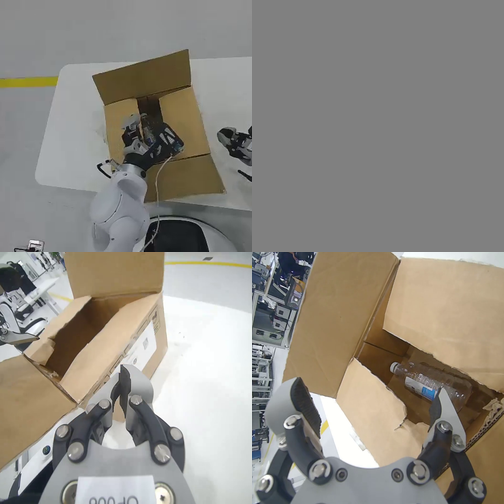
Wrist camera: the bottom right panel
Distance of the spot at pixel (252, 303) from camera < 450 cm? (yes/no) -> yes
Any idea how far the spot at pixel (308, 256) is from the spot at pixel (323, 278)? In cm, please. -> 288.7 cm
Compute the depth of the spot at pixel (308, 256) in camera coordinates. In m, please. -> 2.089 m
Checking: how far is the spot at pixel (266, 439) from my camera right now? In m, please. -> 3.879 m
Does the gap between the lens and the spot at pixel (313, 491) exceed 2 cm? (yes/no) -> yes
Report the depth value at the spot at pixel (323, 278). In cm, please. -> 21.8 cm
